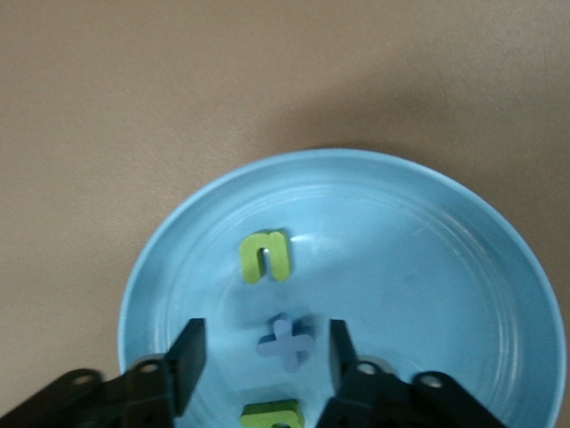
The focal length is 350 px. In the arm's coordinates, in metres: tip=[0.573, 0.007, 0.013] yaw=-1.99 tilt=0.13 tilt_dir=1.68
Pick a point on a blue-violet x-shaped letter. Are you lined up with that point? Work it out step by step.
Blue-violet x-shaped letter: at (285, 341)
Where the gripper would land: (269, 338)
Error right in the image ~ 0.008 m
Error up in the image ~ -0.002 m
Image right, in the arm's axes = (cos(yaw), sin(yaw)) = (cos(-1.99), sin(-1.99)) = (-0.407, -0.913)
Image up, in the arm's axes = (-sin(yaw), cos(yaw)) = (0.913, -0.407)
Move = error right * image right + error up * image up = 0.008 * (-0.407, -0.913) + (-0.002) * (0.913, -0.407) = (-0.005, -0.006) m
Goal = tip + move = (0.573, 0.007) + (-0.005, -0.006) = (0.568, 0.001) m
Distance to move = sqrt((-0.005)**2 + (-0.006)**2) = 0.008 m
Lined up (within 0.02 m)? 0.008 < 0.02, so yes
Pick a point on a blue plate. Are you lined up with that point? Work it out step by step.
Blue plate: at (427, 267)
Where the gripper would land: (269, 338)
Error right in the image ~ 0.077 m
Error up in the image ~ 0.036 m
Image right, in the arm's axes = (cos(yaw), sin(yaw)) = (cos(-1.99), sin(-1.99)) = (-0.407, -0.913)
Image up, in the arm's axes = (-sin(yaw), cos(yaw)) = (0.913, -0.407)
Move = error right * image right + error up * image up = 0.077 * (-0.407, -0.913) + 0.036 * (0.913, -0.407) = (0.002, -0.085) m
Goal = tip + move = (0.573, 0.007) + (0.002, -0.085) = (0.575, -0.078) m
Distance to move = sqrt(0.002**2 + (-0.085)**2) = 0.085 m
Lined up (within 0.02 m)? 0.085 >= 0.02, so no
